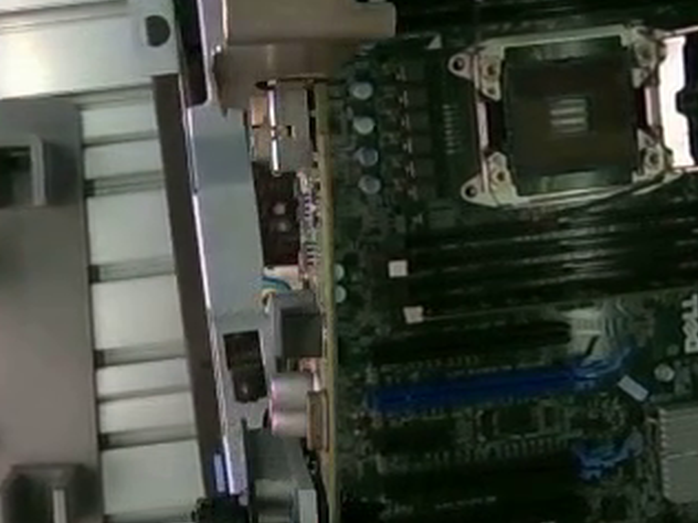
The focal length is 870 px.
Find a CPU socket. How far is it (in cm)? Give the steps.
Pixel: (566, 100)
Endpoints: (479, 124), (657, 106)
Size in pixels = sqrt((657 - 479)^2 + (124 - 106)^2) = 179 px
Real size: about 7.9 cm
Distance from the camera = focal length * real size / size in pixels = 870 * 7.9 / 179 = 38.4 cm
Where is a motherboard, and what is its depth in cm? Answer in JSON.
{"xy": [599, 190], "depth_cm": 38.5}
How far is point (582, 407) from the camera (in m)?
0.40
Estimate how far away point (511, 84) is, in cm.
38.0
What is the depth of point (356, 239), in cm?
38.5
